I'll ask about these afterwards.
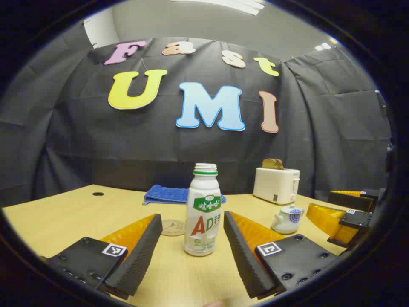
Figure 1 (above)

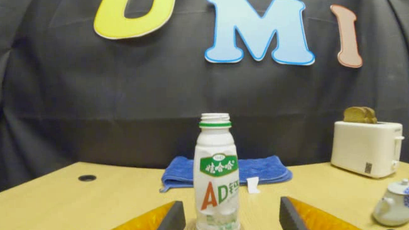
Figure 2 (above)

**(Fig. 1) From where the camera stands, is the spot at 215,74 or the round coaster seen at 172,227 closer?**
the round coaster seen at 172,227

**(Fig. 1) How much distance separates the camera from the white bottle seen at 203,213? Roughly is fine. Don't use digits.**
nineteen centimetres

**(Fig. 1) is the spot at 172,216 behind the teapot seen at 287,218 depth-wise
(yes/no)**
yes

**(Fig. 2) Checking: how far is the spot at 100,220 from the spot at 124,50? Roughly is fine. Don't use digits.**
fifty-seven centimetres

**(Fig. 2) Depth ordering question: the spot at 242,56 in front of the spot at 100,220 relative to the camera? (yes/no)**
no

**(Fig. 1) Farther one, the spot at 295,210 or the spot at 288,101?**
the spot at 288,101

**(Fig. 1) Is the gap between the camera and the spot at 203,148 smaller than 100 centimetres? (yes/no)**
yes

